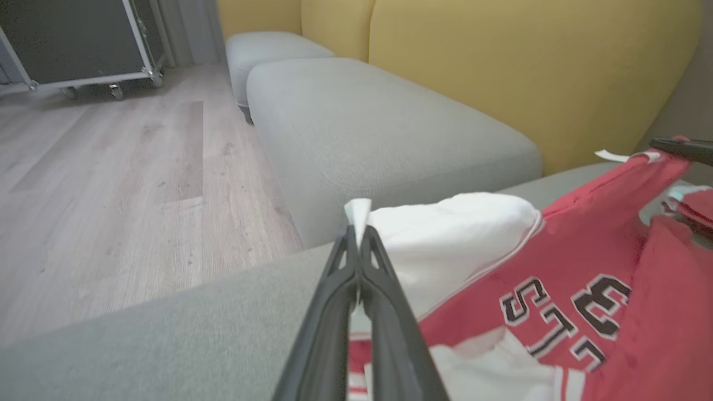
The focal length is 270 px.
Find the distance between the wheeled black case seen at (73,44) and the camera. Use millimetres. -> 1534 millimetres
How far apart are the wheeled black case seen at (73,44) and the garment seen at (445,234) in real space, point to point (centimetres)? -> 247.0 centimetres
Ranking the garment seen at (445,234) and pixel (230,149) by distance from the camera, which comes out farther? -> pixel (230,149)
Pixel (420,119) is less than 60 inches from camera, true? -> yes
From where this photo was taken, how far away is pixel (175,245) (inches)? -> 31.5 inches
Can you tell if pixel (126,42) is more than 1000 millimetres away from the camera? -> yes
